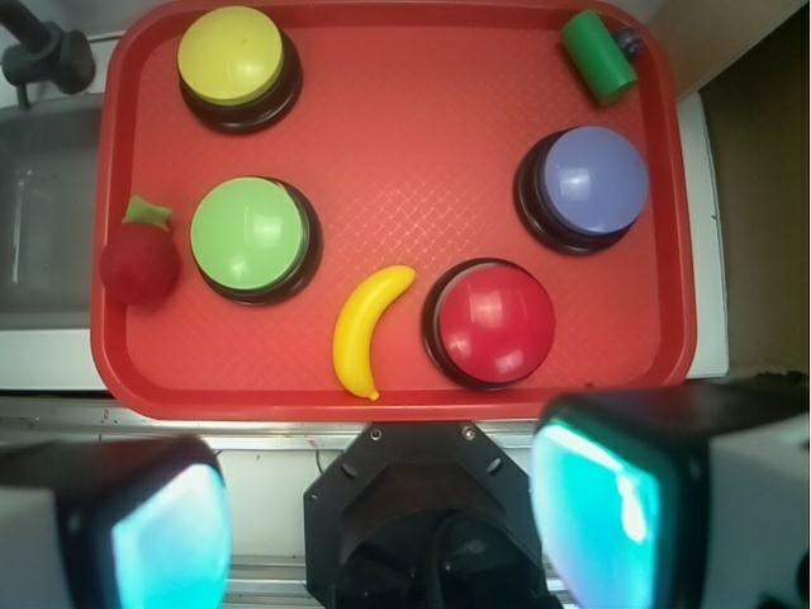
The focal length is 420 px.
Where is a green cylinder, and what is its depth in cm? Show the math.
Location: (596, 53)
Edges: (578, 69), (616, 45)
Size in pixels = √((616 − 578)² + (69 − 45)²) = 45 px
Physical size ≈ 3.0 cm
Distance from the camera = focal length × physical size ÷ size in pixels = 420 × 3.0 ÷ 45 = 28.0 cm
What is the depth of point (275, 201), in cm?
25.5
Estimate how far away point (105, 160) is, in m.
0.275
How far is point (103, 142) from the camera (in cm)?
27.7
